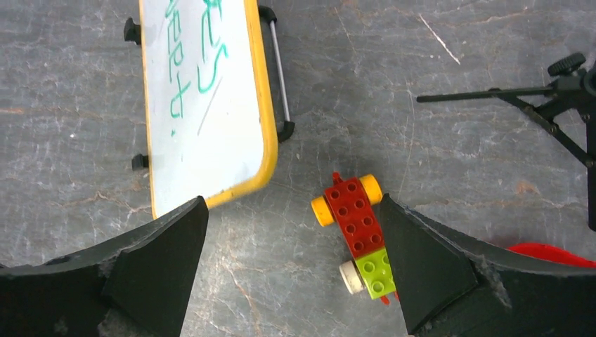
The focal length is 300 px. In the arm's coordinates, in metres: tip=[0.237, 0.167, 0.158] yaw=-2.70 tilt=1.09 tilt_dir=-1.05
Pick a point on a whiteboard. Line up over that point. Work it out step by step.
Whiteboard: pixel (211, 140)
Spot straight below the gripper: (315, 215)
Offset right in the image ≈ -0.055 m
Offset up in the image ≈ 0.042 m
Image right, in the arm's axes = (cos(yaw), sin(yaw)) = (cos(-2.70), sin(-2.70)) = (-0.904, -0.427)
Image up, in the arm's axes = (-sin(yaw), cos(yaw)) = (0.427, -0.904)
Move = offset right * image right + offset up * image up = -0.055 * (-0.904, -0.427) + 0.042 * (0.427, -0.904) = (0.068, -0.014) m
Target = tip + move = (0.237, 0.167) + (0.068, -0.014) = (0.305, 0.153) m
Length of the move = sqrt(0.068^2 + (-0.014)^2) = 0.069 m
Already lined up (within 0.02 m)? 0.069 >= 0.02, so no
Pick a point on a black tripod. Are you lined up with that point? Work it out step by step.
Black tripod: pixel (570, 91)
Spot straight below the gripper: (315, 215)
Offset right in the image ≈ 0.191 m
Offset up in the image ≈ 0.087 m
Image right, in the arm's axes = (cos(yaw), sin(yaw)) = (cos(-2.70), sin(-2.70)) = (-0.904, -0.427)
Image up, in the arm's axes = (-sin(yaw), cos(yaw)) = (0.427, -0.904)
Move = offset right * image right + offset up * image up = 0.191 * (-0.904, -0.427) + 0.087 * (0.427, -0.904) = (-0.136, -0.160) m
Target = tip + move = (0.237, 0.167) + (-0.136, -0.160) = (0.101, 0.007) m
Length of the move = sqrt((-0.136)^2 + (-0.160)^2) = 0.210 m
Lined up (within 0.02 m)? 0.210 >= 0.02, so no
